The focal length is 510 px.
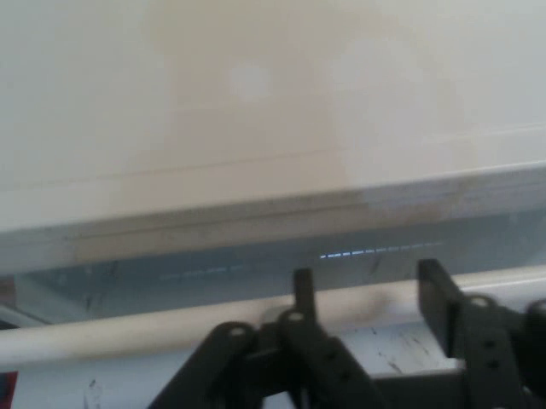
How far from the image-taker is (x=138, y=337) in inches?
8.63

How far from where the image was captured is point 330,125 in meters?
0.252

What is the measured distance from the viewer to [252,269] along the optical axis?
1.695 feet

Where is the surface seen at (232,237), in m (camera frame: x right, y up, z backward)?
(-0.021, -0.017, -0.260)

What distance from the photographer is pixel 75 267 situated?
0.268 metres

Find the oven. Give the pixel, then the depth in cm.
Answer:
(257, 128), 25.2 cm

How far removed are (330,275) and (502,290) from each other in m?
0.297

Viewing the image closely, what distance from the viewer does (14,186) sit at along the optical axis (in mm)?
242

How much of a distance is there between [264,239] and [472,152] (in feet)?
0.359

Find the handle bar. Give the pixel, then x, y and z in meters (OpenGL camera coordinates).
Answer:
[129,336], at (-0.061, -0.056, -0.219)

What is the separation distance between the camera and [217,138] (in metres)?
0.250

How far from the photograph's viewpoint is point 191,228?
0.817 feet

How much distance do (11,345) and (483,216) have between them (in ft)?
0.765

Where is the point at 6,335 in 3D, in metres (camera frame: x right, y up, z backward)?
(-0.115, -0.057, -0.225)

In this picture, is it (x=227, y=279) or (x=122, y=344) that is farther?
(x=227, y=279)

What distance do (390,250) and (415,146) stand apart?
29.3cm

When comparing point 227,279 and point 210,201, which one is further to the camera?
point 227,279

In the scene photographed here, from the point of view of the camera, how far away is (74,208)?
23.6cm
